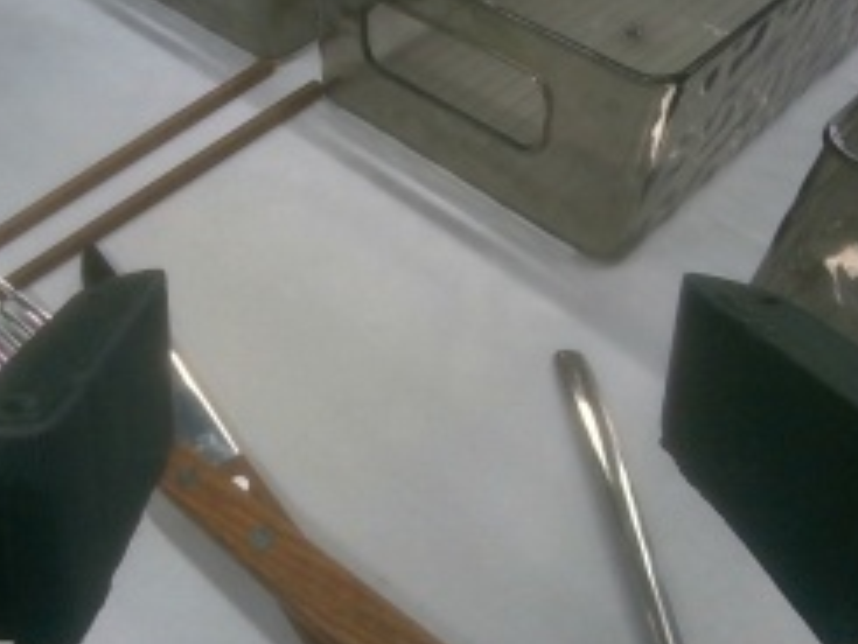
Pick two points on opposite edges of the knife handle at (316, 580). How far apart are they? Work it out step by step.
Actual span ≈ 1.4 cm
Endpoints: (292, 611), (331, 562)
Apparent span = sqrt((331 - 292)^2 + (611 - 562)^2) = 63 px
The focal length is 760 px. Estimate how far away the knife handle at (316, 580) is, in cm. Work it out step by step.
Depth = focal length * actual span / apparent span = 760 * 1.4 / 63 = 16.9 cm
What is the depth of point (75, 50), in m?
0.369
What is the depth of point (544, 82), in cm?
23.2
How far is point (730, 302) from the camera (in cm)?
9.0
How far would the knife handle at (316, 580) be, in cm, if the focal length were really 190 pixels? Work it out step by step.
Depth = focal length * actual span / apparent span = 190 * 1.4 / 63 = 4.2 cm
